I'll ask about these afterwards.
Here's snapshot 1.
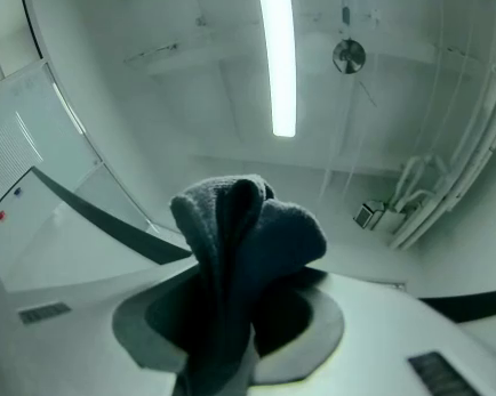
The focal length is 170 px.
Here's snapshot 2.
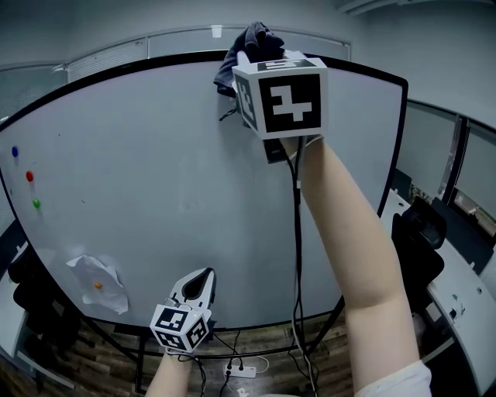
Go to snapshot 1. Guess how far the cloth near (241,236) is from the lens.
0.08 m
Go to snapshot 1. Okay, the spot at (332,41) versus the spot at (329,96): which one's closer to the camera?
the spot at (332,41)
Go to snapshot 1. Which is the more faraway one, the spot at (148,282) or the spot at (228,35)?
the spot at (228,35)
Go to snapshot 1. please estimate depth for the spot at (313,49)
1.28 m
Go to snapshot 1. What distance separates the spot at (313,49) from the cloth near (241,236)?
1.98 m
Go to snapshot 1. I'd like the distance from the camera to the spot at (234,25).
1.23 m
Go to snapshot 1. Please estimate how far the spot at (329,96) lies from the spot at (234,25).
1.26 m
